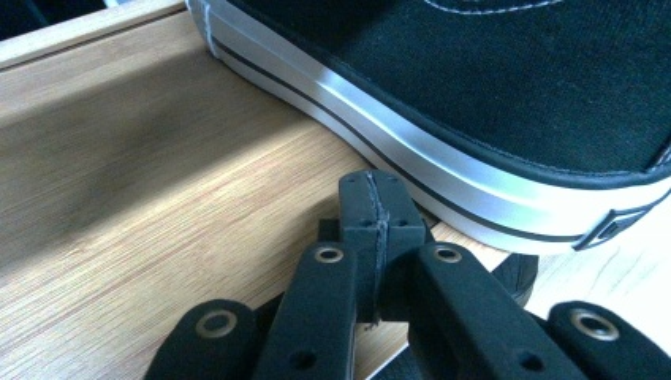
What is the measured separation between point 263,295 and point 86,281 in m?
0.056

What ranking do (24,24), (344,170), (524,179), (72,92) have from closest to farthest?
(524,179), (344,170), (72,92), (24,24)

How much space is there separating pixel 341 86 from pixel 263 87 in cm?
4.7

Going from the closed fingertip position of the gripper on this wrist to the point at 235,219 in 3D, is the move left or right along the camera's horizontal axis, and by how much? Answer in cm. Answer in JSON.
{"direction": "left", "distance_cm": 4.4}

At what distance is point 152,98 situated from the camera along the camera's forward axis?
154 mm

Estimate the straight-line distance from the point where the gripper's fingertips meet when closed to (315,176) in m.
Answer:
0.026

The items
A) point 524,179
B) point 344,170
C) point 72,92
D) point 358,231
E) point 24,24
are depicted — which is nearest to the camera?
point 358,231

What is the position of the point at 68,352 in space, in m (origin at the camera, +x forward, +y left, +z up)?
(0.094, 0.073, -0.044)

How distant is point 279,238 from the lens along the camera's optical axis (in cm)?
11.3

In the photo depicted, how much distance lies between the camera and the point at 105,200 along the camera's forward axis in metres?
0.123

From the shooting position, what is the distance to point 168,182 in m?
0.127

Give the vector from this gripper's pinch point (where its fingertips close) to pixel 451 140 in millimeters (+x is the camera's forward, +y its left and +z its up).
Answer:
(-5, -27, 23)

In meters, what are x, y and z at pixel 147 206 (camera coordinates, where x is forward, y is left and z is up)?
(0.121, 0.066, -0.006)

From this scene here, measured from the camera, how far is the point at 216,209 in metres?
0.120

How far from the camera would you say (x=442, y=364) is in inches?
2.45

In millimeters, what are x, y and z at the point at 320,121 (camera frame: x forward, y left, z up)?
(141, 6, 28)

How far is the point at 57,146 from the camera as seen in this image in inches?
5.41

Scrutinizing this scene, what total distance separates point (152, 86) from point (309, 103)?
0.255 ft

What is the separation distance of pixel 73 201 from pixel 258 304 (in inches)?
3.22

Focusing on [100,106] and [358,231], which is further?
[100,106]

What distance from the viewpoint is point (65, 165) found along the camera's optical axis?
0.132 meters

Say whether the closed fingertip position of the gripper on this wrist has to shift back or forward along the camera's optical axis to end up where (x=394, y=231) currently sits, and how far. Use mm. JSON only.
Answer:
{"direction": "back", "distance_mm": 36}

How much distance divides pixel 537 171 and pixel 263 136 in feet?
0.322

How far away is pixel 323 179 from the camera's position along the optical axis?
0.418ft

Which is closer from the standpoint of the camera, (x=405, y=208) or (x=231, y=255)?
(x=405, y=208)

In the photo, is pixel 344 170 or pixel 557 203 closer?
pixel 557 203

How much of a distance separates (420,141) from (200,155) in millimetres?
84
